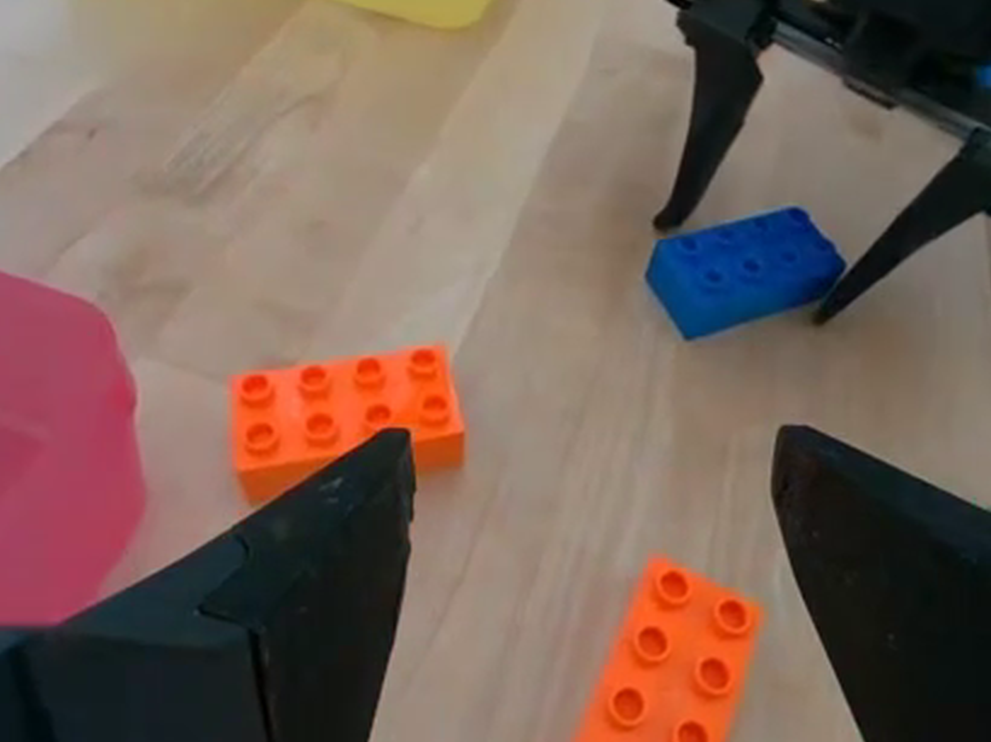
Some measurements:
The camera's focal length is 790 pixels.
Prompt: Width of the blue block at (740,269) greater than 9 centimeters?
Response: No

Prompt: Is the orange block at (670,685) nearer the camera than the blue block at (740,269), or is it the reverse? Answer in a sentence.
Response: Between the blue block at (740,269) and the orange block at (670,685), the nearer to the camera turns out to be the orange block.

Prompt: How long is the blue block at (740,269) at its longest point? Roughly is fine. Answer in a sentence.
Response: At its longest, the blue block at (740,269) measures roughly 7 centimeters.

